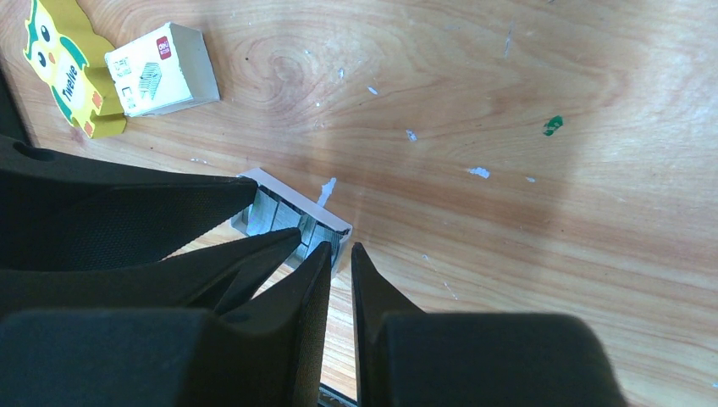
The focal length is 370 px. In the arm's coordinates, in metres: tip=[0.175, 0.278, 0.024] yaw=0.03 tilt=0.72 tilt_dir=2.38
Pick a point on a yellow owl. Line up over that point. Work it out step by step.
Yellow owl: at (70, 68)
Going straight down, the gripper lands at: (354, 239)
Offset right in the image ≈ -0.164 m
Offset up in the image ≈ 0.068 m
Image right, in the arm's axes = (cos(yaw), sin(yaw)) = (cos(0.03), sin(0.03)) = (1.000, 0.030)
Image up, in the arm's axes = (-sin(yaw), cos(yaw)) = (-0.030, 1.000)
Move = offset right × image right + offset up × image up = -0.164 × (1.000, 0.030) + 0.068 × (-0.030, 1.000) = (-0.166, 0.063) m
Goal = tip + move = (0.175, 0.278) + (-0.166, 0.063) = (0.009, 0.341) m
Distance to move = √((-0.166)² + 0.063²) = 0.178 m
Lined up already (within 0.02 m)? 0.178 ≥ 0.02, so no
